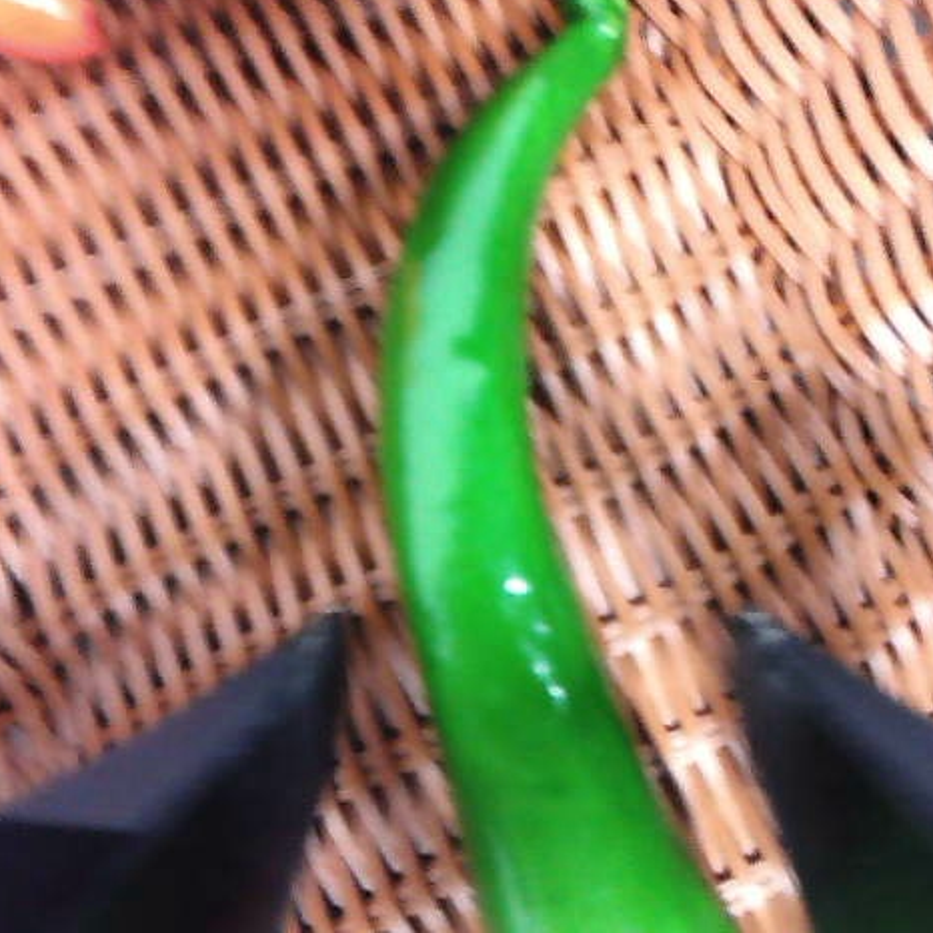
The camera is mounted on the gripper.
Tell me the horizontal and vertical moves to align the end effector with the long glossy green pepper @ (487,571). Roughly is fine.
7 mm to the left, 15 mm up

What is the distance between the camera and the long glossy green pepper @ (487,571)? Roughly is fine.
121 mm

